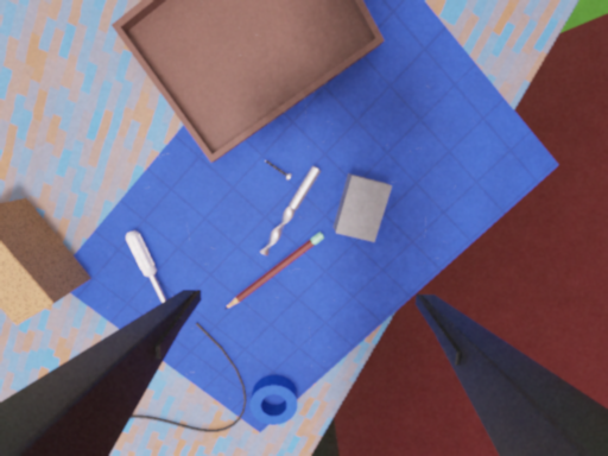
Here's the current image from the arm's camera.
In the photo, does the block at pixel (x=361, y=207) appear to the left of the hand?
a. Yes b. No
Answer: b
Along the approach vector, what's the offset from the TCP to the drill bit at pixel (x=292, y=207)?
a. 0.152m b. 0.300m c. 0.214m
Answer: c
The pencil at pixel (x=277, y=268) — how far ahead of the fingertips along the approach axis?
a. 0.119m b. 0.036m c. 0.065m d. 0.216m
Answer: d
